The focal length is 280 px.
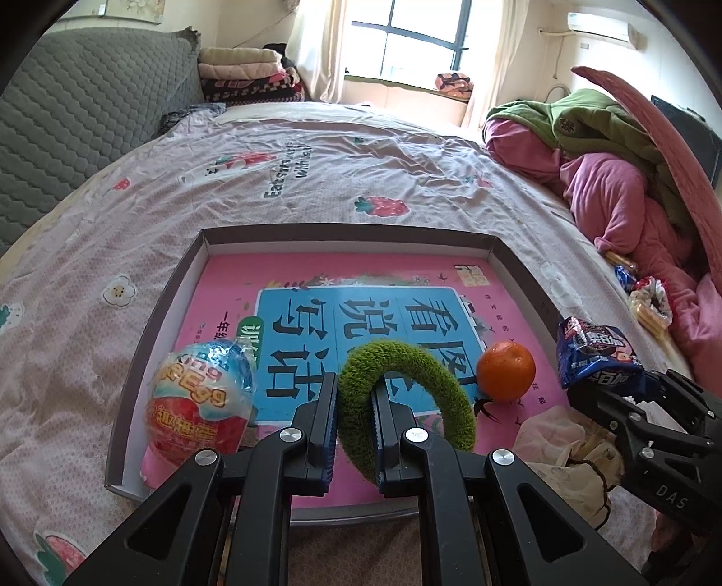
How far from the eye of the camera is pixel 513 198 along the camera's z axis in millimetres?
452

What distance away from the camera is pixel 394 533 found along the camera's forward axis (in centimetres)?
10.6

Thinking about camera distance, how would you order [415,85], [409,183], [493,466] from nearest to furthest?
[493,466] < [409,183] < [415,85]

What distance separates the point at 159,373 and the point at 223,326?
0.086m

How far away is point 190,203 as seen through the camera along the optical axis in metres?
0.297

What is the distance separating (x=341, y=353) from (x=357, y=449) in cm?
8.3

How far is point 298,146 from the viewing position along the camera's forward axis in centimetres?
47.8

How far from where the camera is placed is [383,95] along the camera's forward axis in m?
2.062

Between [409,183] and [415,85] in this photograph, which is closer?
[409,183]

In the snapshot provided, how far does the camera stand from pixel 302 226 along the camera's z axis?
0.242m

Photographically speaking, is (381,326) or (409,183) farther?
(409,183)

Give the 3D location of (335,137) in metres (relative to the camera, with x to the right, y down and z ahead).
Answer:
(-0.046, -0.383, 0.536)

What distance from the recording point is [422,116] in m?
2.247

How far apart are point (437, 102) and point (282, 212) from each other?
2.811 metres

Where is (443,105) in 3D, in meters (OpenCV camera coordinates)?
(0.877, -2.053, 2.154)

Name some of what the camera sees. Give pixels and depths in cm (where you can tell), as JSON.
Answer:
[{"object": "shallow box", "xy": [198, 266], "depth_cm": 21.4}, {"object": "wrapped toy egg", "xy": [203, 397], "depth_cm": 10.2}, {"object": "green fuzzy ring", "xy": [406, 387]}, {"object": "orange", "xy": [506, 370], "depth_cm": 14.7}]

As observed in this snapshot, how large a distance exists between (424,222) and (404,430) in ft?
0.995

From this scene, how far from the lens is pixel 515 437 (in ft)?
0.470
